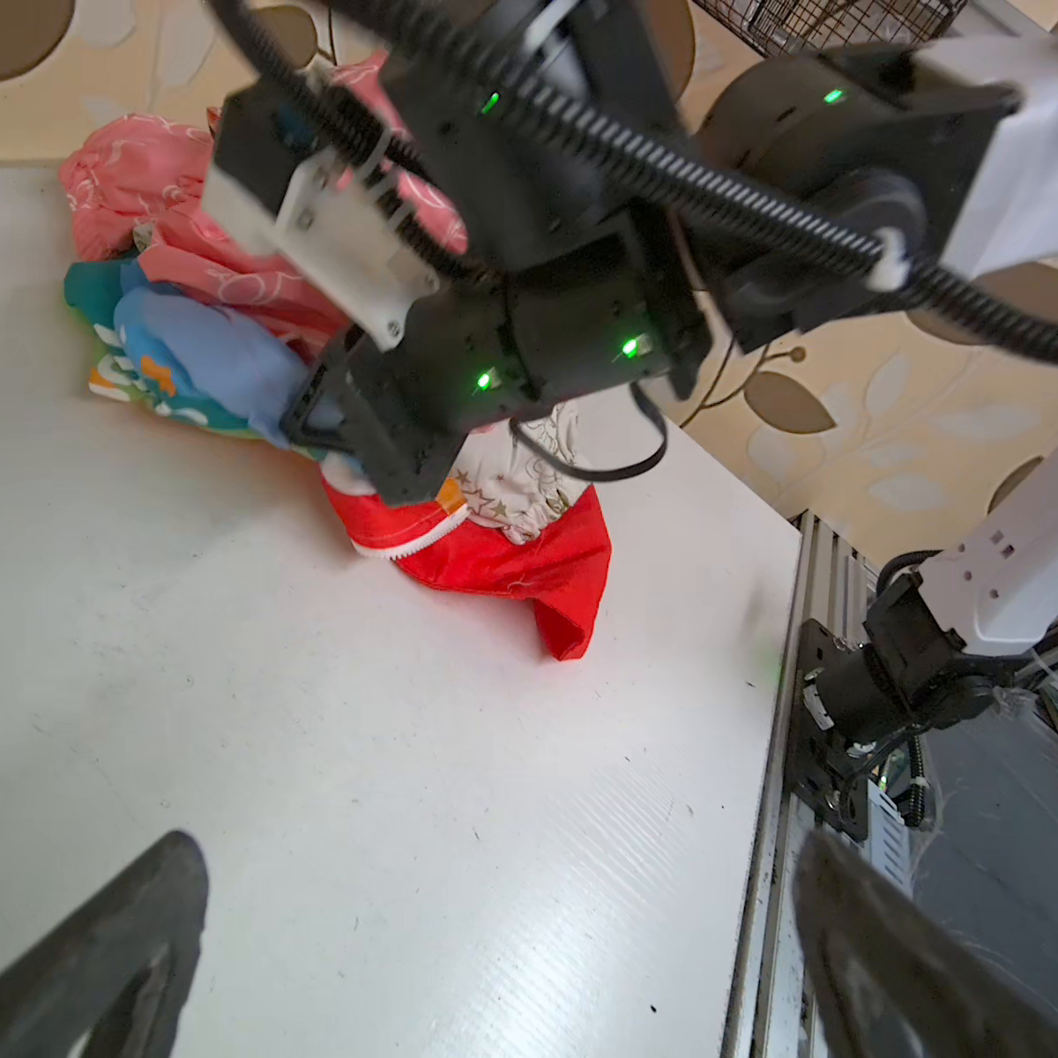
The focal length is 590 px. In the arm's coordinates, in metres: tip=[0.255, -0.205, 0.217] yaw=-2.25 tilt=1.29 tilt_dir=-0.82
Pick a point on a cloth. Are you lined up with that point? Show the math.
Cloth: at (207, 367)
Spot straight below the gripper: (268, 1049)
Gap right in the image ~ -0.114 m
Gap up in the image ~ 0.261 m
Image right, in the arm's axes = (cos(yaw), sin(yaw)) = (cos(-2.25), sin(-2.25)) = (-0.628, -0.778)
Image up, in the arm's axes = (-sin(yaw), cos(yaw)) = (0.778, -0.628)
Move = gap right * image right + gap up * image up = -0.114 * (-0.628, -0.778) + 0.261 * (0.778, -0.628) = (0.275, -0.075) m
Target = tip + move = (0.255, -0.205) + (0.275, -0.075) = (0.530, -0.280) m
Distance to move = sqrt(0.275**2 + (-0.075)**2) = 0.285 m
Lined up (within 0.02 m)? 0.285 >= 0.02, so no
